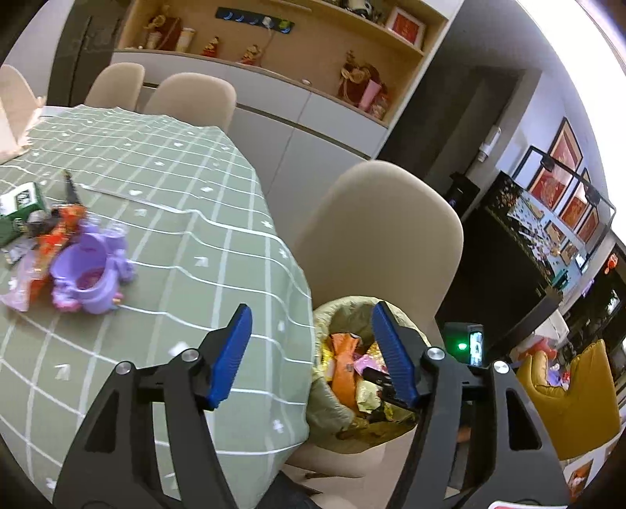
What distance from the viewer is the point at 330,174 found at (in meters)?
1.191

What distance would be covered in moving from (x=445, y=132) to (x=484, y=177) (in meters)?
1.106

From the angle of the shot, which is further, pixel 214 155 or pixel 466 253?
pixel 466 253

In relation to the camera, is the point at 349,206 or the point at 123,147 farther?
the point at 349,206

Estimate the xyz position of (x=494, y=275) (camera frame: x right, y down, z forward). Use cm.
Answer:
(133.4, 18.9, 136.4)

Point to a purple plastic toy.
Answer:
[92, 276]

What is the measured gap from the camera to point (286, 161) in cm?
114.2

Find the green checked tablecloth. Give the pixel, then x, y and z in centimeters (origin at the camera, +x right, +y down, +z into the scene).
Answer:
(188,235), at (-13.3, -1.5, 23.7)

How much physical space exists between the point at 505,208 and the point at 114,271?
2.022 m

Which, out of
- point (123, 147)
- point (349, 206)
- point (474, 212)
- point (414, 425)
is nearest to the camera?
point (414, 425)

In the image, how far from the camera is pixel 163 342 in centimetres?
14.6

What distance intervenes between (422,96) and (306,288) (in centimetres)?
283.7

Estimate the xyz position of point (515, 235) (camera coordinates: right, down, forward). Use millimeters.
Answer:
(1441, -95, 1235)

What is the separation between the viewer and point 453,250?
0.529 meters

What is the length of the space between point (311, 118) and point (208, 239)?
988mm

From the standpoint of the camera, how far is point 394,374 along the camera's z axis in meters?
0.080

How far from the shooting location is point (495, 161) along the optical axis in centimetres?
141.6

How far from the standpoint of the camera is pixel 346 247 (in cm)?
55.3

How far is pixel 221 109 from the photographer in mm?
727
